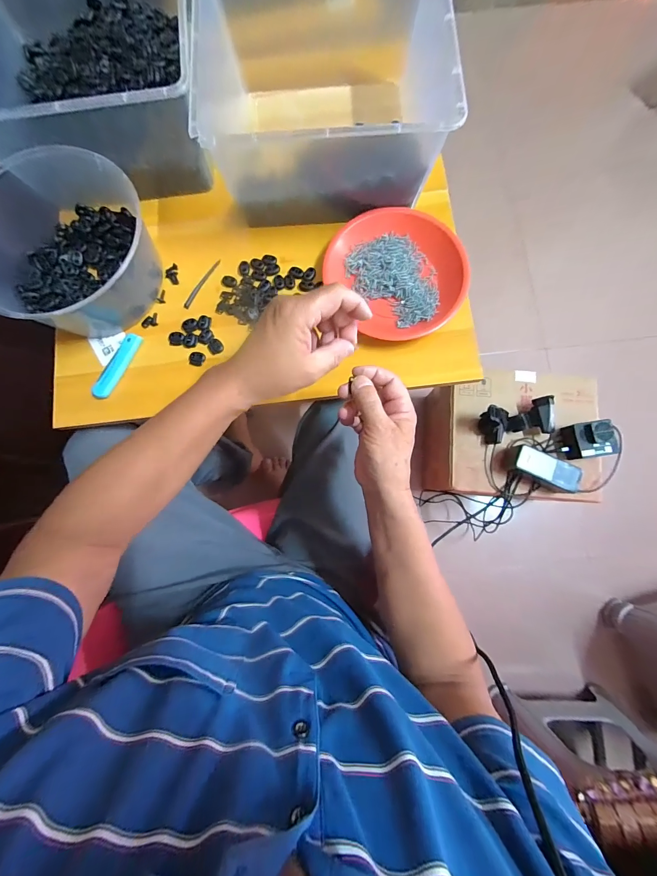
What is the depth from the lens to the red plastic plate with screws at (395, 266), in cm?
45.5
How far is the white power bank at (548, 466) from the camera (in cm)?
64.5
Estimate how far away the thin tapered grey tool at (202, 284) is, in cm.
47.7
